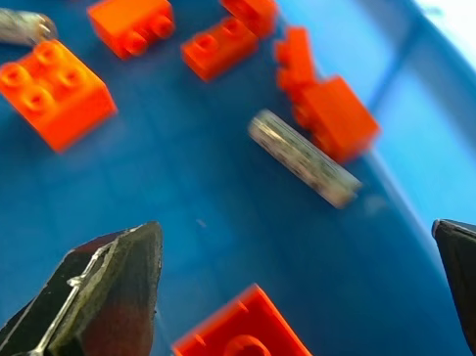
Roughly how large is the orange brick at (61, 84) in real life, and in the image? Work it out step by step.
Physical span ≈ 2.9 cm
Opposite edges: (25, 119), (83, 65)
Span in the image = √((83 - 25)² + (119 - 65)²) = 79 px
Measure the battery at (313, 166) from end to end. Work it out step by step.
Physical span ≈ 5.0 cm
Opposite edges: (253, 118), (353, 198)
Span in the image = √((353 - 253)² + (198 - 118)²) = 128 px
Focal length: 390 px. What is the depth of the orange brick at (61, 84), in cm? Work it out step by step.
Distance = focal length × physical span / span in the image = 390 × 2.9 / 79 = 14.3 cm
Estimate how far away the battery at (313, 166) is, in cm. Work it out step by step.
Distance = focal length × physical span / span in the image = 390 × 5.0 / 128 = 15.2 cm
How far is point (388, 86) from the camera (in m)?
0.139
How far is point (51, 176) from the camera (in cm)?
15.0
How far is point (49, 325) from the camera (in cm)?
5.7
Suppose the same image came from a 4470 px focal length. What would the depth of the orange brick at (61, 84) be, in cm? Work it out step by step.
Distance = focal length × physical span / span in the image = 4470 × 2.9 / 79 = 164.1 cm
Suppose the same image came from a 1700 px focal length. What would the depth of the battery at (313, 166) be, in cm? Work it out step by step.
Distance = focal length × physical span / span in the image = 1700 × 5.0 / 128 = 66.4 cm
